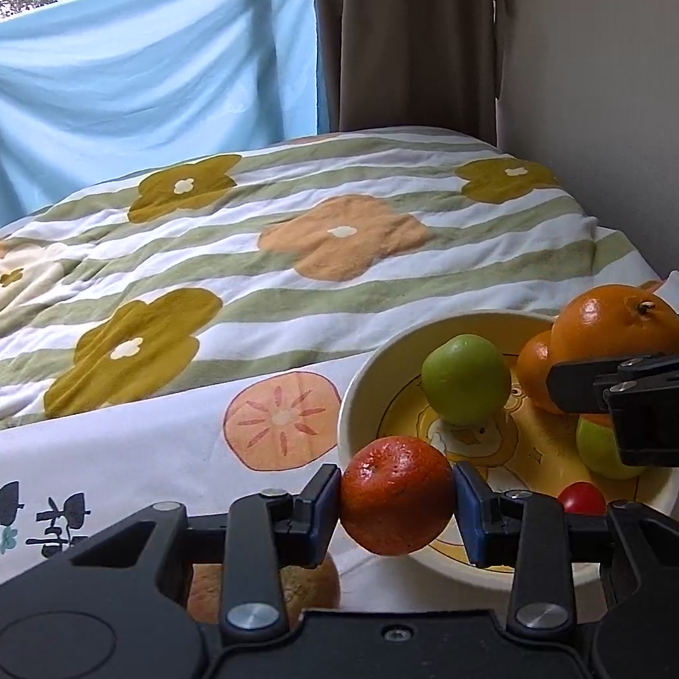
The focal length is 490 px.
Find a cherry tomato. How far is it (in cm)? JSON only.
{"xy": [584, 499], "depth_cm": 23.2}
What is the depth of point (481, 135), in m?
1.357
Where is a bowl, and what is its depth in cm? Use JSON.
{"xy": [363, 382], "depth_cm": 29.0}
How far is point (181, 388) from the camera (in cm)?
54.7
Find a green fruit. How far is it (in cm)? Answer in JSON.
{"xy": [599, 453], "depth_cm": 25.0}
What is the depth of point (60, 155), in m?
1.135
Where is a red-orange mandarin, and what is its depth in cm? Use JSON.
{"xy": [396, 493], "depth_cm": 13.1}
